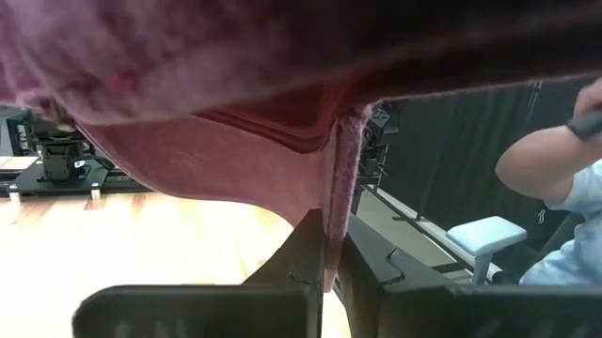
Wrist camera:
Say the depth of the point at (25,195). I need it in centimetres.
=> 48.9 cm.
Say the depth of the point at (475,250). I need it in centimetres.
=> 75.4 cm.
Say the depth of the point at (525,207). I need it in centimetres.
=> 171.7 cm.
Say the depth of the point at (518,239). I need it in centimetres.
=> 83.1 cm.
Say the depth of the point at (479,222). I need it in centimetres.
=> 86.7 cm.
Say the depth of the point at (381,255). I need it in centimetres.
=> 7.1 cm.
